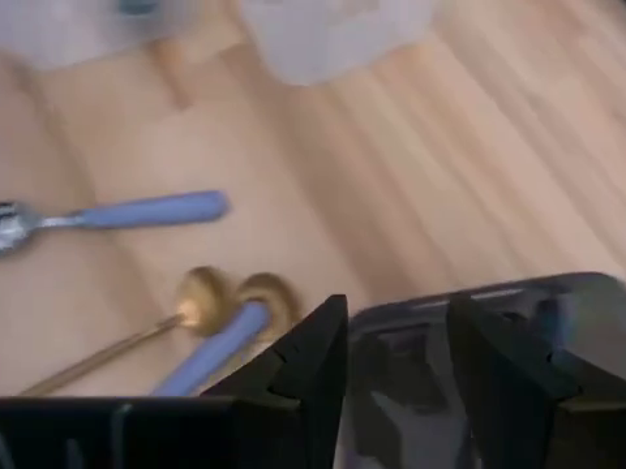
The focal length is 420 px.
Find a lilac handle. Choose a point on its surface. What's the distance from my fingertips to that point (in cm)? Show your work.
Where the fingertips would meet: at (403, 308), depth ≈ 10.9 cm
Lilac handle: at (191, 207), depth ≈ 26.5 cm
Forward = object depth - fingertip depth = 26.5 - 10.9 = 15.6 cm
Right of the fingertips ≈ -11.8 cm
Down from the fingertips ≈ -3.7 cm
Total distance = sqrt(forward^2 + right^2 + down^2) = sqrt(15.6^2 + (-11.8)^2 + (-3.7)^2) = 19.9 cm
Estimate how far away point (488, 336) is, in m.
0.08
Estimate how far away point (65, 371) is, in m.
0.24
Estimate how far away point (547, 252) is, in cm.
27.2
